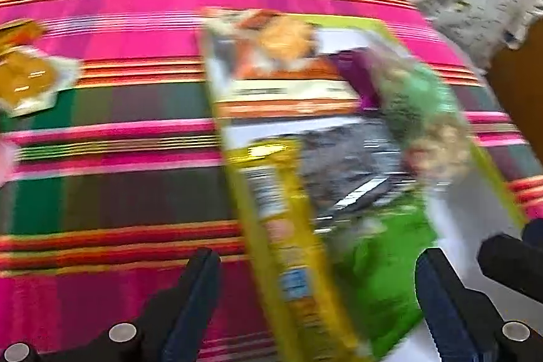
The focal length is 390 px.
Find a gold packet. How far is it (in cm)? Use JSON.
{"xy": [329, 361], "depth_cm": 14.3}
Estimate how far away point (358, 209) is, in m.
0.194
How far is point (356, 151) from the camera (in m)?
0.212
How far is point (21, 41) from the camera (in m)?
0.229
